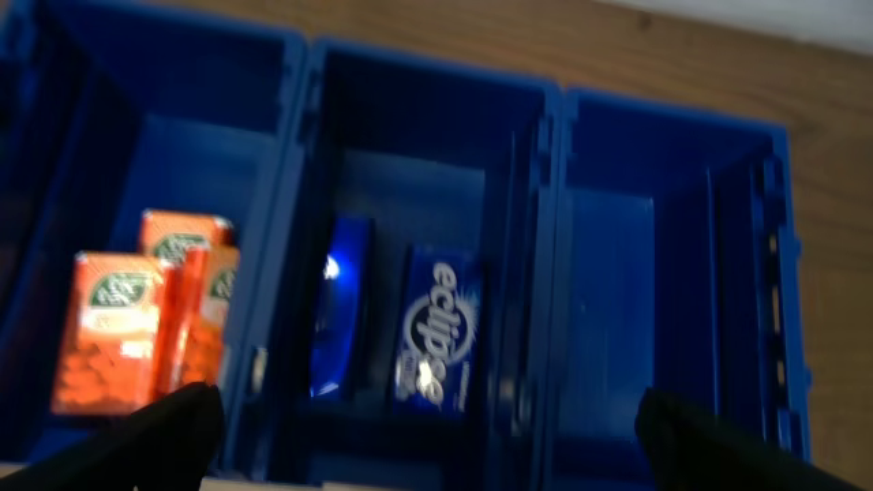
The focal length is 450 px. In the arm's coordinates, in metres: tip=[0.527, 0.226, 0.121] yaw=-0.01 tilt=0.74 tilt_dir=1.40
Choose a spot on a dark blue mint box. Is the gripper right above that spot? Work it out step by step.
Dark blue mint box: at (438, 333)
Going straight down, the gripper lands at: (403, 369)
Offset right in the image ≈ 0.016 m
Offset up in the image ≈ 0.016 m
Image right, in the arm's axes = (cos(yaw), sin(yaw)) = (cos(-0.01), sin(-0.01)) = (1.000, -0.010)
Image up, in the arm's axes = (-sin(yaw), cos(yaw)) = (0.010, 1.000)
Move = offset right × image right + offset up × image up = 0.016 × (1.000, -0.010) + 0.016 × (0.010, 1.000) = (0.016, 0.016) m
Goal = tip + move = (0.527, 0.226) + (0.016, 0.016) = (0.543, 0.242) m
Distance to move = √(0.016² + 0.016²) = 0.023 m
Lined up (within 0.02 m)? 0.023 ≥ 0.02, so no
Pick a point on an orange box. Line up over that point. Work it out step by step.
Orange box: at (123, 281)
Going straight down, the gripper lands at: (403, 369)
Offset right in the image ≈ -0.118 m
Offset up in the image ≈ 0.033 m
Image right, in the arm's axes = (cos(yaw), sin(yaw)) = (cos(-0.01), sin(-0.01)) = (1.000, -0.010)
Image up, in the arm's axes = (-sin(yaw), cos(yaw)) = (0.010, 1.000)
Move = offset right × image right + offset up × image up = -0.118 × (1.000, -0.010) + 0.033 × (0.010, 1.000) = (-0.118, 0.034) m
Goal = tip + move = (0.527, 0.226) + (-0.118, 0.034) = (0.409, 0.260) m
Distance to move = √((-0.118)² + 0.034²) = 0.123 m
Lined up to begin with (within 0.02 m)? 0.123 ≥ 0.02, so no
